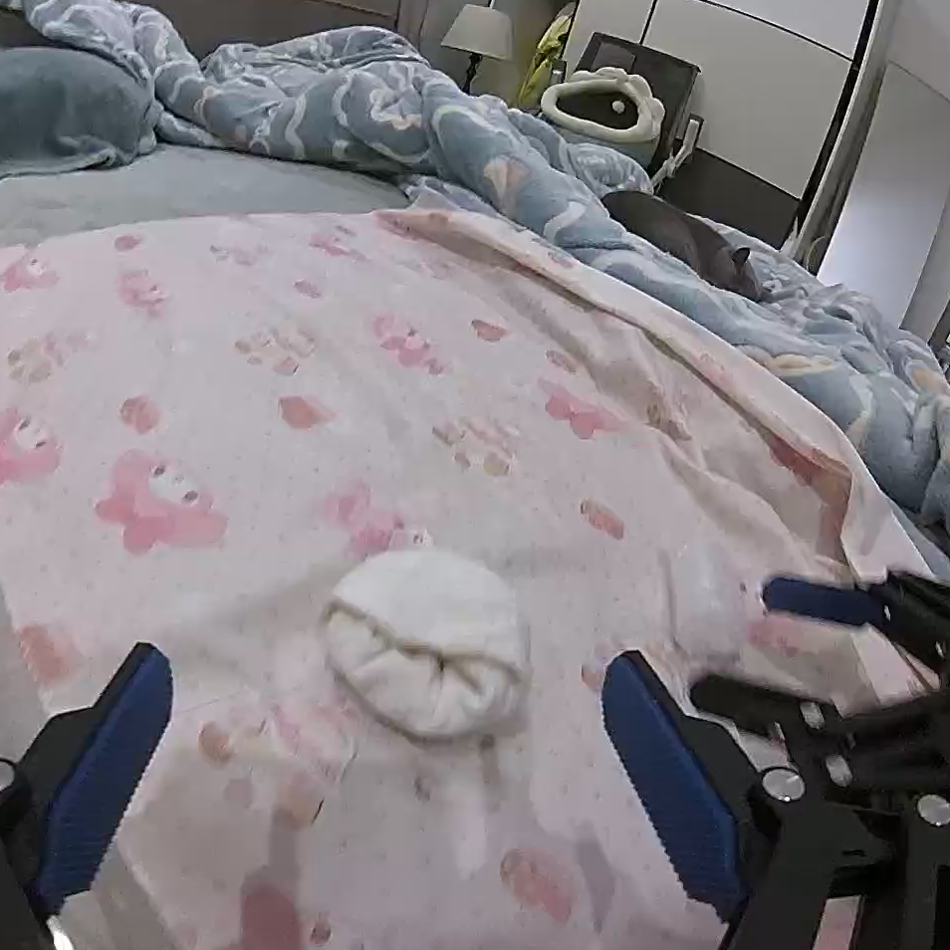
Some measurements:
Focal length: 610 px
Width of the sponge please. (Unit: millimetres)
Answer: Not in the image
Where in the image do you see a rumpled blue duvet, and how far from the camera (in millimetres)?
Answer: (x=389, y=109), 739 mm
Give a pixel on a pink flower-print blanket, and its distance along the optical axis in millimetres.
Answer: (x=290, y=387), 342 mm
